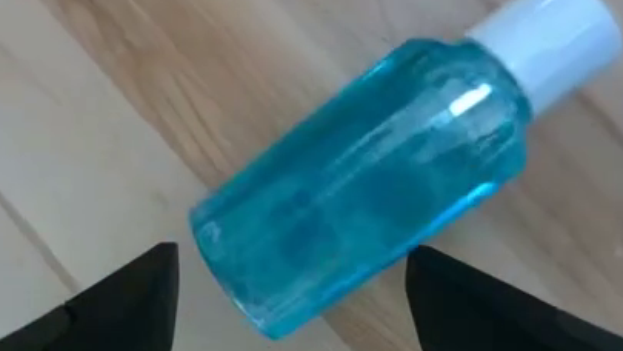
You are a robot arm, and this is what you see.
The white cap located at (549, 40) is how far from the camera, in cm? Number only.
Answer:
10.8
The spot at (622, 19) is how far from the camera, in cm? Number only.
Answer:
11.6
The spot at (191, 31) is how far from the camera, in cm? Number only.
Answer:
12.1
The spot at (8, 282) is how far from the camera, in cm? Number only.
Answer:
12.6
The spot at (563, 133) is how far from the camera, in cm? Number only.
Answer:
11.7
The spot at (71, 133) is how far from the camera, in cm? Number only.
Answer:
12.3
